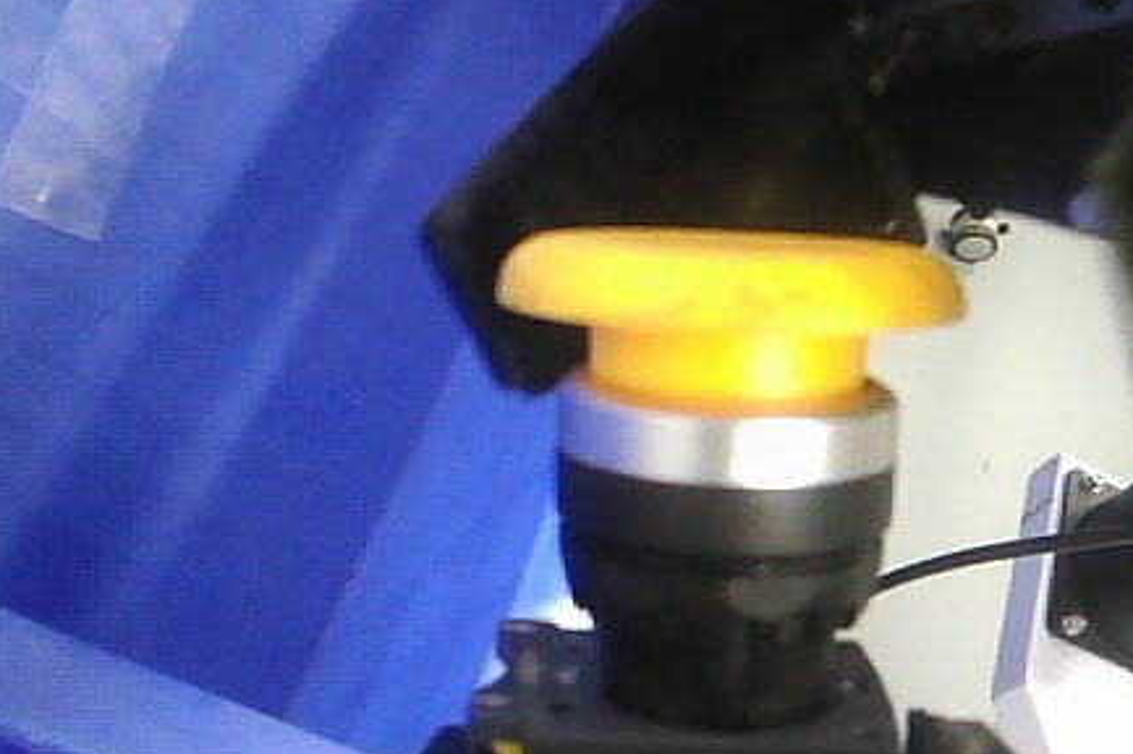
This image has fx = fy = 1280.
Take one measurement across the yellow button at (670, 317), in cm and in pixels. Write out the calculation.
Physical span ≈ 3.1 cm
Edge pixels: (523, 312), (902, 327)
Span in the image = √((902 - 523)² + (327 - 312)²) = 379 px
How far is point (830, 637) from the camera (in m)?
0.111
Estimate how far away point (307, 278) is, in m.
0.411
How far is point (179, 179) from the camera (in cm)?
39.7
